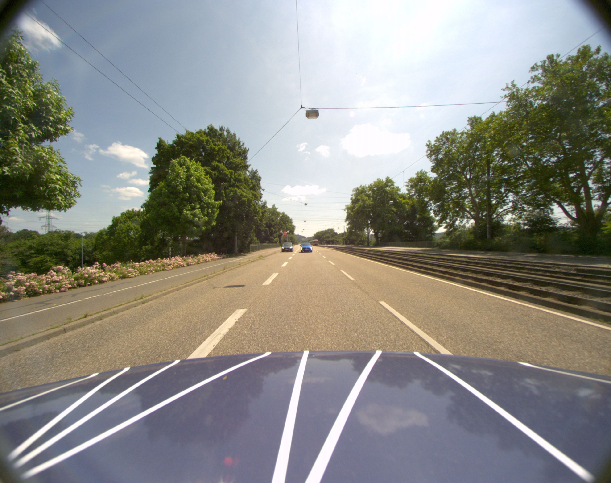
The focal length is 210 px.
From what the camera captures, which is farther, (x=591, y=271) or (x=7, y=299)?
(x=591, y=271)

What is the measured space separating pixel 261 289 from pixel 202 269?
7360mm

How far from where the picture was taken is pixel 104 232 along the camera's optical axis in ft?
115

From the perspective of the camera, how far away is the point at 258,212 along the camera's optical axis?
24781mm

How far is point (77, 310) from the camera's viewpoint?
5407 millimetres

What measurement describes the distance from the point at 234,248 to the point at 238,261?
11.1 m

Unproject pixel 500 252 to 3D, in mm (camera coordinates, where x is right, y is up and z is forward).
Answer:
(21758, -948, 24071)

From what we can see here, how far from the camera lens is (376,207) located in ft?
207

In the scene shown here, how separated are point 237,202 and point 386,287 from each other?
23192 millimetres

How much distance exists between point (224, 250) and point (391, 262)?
69.8 feet

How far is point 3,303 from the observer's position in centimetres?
558

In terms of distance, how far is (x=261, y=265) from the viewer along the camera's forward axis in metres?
16.3

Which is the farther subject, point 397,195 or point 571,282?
point 397,195

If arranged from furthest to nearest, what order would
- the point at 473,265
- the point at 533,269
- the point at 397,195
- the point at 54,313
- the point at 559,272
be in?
the point at 397,195, the point at 473,265, the point at 533,269, the point at 559,272, the point at 54,313

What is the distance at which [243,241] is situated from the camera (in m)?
30.4

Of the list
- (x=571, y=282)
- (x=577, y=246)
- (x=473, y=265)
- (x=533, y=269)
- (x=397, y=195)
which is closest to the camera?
(x=571, y=282)

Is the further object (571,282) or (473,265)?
(473,265)

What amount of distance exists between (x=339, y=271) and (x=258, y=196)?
14949 millimetres

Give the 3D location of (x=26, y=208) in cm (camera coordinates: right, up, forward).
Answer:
(-778, 98, 596)

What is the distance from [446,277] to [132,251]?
42.7 meters

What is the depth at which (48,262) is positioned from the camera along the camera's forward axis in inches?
1546

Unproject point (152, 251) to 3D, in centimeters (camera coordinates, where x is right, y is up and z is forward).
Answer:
(-2063, -109, 2868)

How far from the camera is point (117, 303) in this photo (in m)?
6.06
